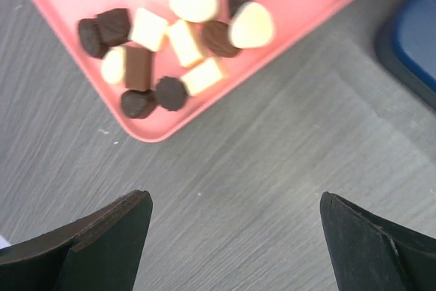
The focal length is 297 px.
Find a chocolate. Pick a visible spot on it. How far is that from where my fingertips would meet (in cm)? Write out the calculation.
Where the fingertips would meet: pixel (234, 196), depth ~ 14.9 cm
Chocolate: pixel (149, 29), depth ~ 23.9 cm
Forward = object depth - fingertip depth = 23.9 - 14.9 = 9.0 cm
Right of the fingertips ~ -7.2 cm
Down from the fingertips ~ -12.5 cm
Distance = sqrt(forward**2 + right**2 + down**2) = sqrt(9.0**2 + (-7.2)**2 + (-12.5)**2) = 17.0 cm
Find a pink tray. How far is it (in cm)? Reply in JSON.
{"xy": [301, 8], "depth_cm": 21.9}
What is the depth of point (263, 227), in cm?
28.5
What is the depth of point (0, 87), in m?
0.325
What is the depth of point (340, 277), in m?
0.121
